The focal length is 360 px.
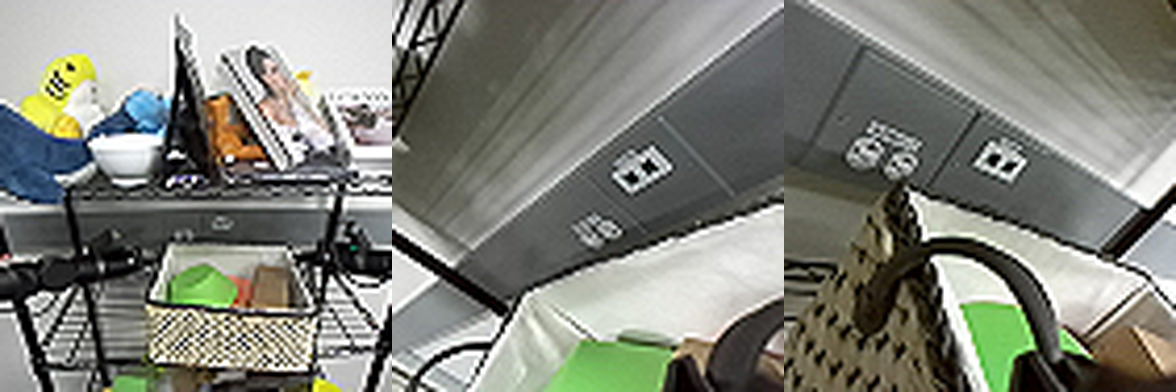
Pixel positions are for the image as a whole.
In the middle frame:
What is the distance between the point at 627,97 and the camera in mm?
385

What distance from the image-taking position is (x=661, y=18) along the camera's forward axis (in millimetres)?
317

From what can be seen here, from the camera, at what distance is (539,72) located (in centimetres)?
41.5

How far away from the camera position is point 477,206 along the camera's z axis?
0.656 metres

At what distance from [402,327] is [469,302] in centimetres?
45.9

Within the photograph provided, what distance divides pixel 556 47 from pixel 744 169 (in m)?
0.226

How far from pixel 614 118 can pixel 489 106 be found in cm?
17.3

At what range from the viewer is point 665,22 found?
12.51 inches

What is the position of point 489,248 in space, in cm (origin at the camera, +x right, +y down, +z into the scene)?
(-16.6, 9.1, 66.1)

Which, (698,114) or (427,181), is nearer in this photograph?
(698,114)

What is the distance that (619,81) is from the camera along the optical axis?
1.236 feet

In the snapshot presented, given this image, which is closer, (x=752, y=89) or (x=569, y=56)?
(x=752, y=89)

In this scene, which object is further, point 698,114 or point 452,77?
point 452,77

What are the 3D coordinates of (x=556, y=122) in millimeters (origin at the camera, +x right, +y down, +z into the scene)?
(-36, -88, 453)

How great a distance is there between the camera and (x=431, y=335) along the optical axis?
1133mm

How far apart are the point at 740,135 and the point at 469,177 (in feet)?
1.441

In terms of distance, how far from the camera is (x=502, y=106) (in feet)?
1.560
